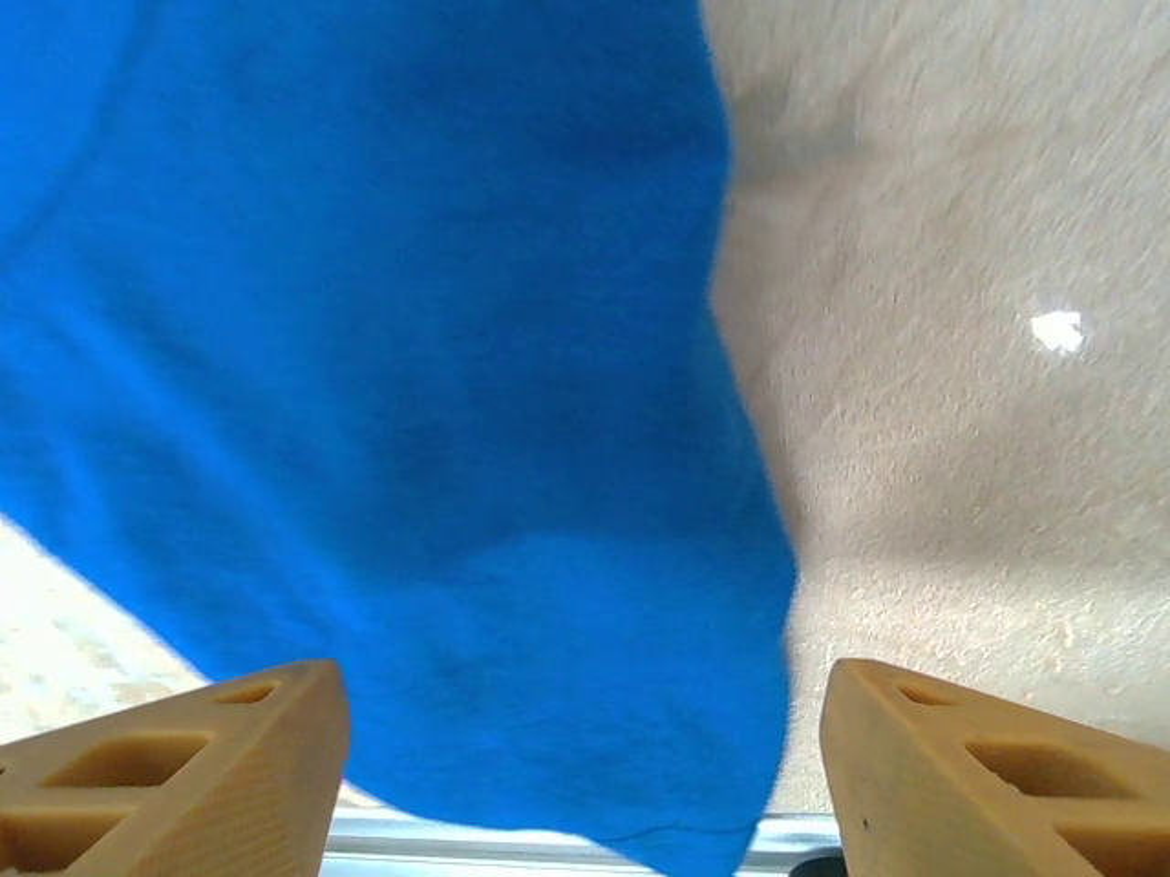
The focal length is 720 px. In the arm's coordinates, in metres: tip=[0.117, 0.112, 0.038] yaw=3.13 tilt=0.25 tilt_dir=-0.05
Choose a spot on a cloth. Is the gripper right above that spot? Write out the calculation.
Cloth: pixel (368, 388)
Spot straight below the gripper: (630, 562)
Gap right in the image ≈ -0.043 m
Gap up in the image ≈ 0.027 m
Image right, in the arm's axes = (cos(yaw), sin(yaw)) = (cos(3.13), sin(3.13)) = (-1.000, 0.012)
Image up, in the arm's axes = (-sin(yaw), cos(yaw)) = (-0.012, -1.000)
Move = gap right × image right + gap up × image up = -0.043 × (-1.000, 0.012) + 0.027 × (-0.012, -1.000) = (0.043, -0.028) m
Target = tip + move = (0.117, 0.112) + (0.043, -0.028) = (0.160, 0.084) m
Length of the move = √(0.043² + (-0.028)²) = 0.051 m
Lined up (within 0.02 m)? 0.051 ≥ 0.02, so no
